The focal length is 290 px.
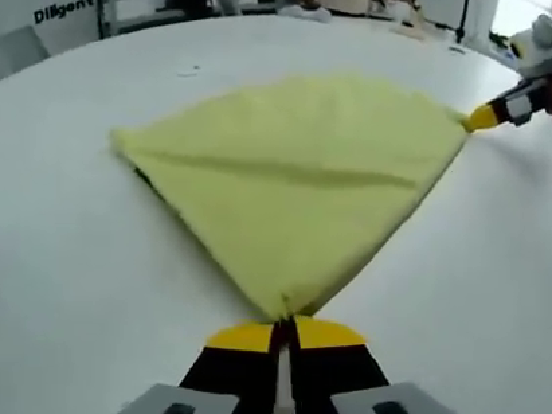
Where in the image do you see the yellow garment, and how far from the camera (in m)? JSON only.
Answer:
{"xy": [300, 186], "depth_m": 0.192}

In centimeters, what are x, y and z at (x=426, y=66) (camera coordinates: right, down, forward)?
(36.3, -33.6, 56.0)

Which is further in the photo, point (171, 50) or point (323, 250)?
point (171, 50)

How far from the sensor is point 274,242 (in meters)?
0.157

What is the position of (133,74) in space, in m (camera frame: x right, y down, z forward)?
(-0.228, -0.205, 0.376)

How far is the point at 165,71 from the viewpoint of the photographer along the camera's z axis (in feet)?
1.250

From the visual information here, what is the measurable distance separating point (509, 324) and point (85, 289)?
0.249 m

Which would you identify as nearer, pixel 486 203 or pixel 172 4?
pixel 486 203

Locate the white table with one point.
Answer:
(53, 313)

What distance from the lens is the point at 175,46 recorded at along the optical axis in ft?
1.686

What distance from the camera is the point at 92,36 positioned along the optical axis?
1.668 meters

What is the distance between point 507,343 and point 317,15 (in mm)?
1187

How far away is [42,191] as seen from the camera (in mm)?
178

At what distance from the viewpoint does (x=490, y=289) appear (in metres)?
0.139

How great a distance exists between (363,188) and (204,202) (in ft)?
0.354

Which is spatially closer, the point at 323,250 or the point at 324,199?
the point at 323,250

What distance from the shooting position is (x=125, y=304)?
0.126 metres

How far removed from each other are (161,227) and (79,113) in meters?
0.241

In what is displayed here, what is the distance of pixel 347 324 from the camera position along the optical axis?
0.129 m
